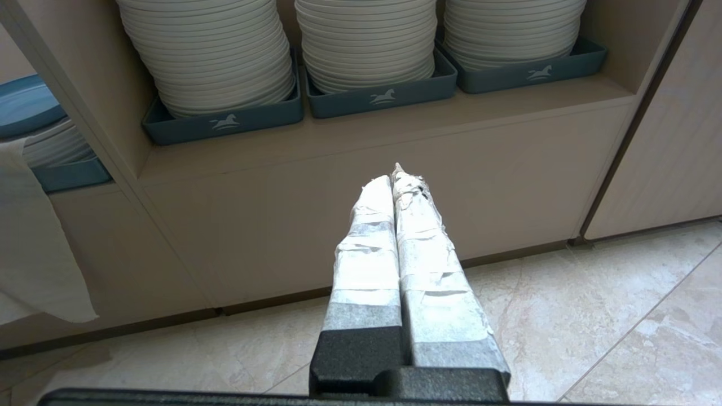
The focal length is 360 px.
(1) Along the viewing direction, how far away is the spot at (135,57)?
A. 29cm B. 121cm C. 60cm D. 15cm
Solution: C
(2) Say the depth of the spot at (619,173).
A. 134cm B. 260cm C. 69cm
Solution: C
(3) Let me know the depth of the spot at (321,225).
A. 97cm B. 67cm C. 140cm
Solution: B
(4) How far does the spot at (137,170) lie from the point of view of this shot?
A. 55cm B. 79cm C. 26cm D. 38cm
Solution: A
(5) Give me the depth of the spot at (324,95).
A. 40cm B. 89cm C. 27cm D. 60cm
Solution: D
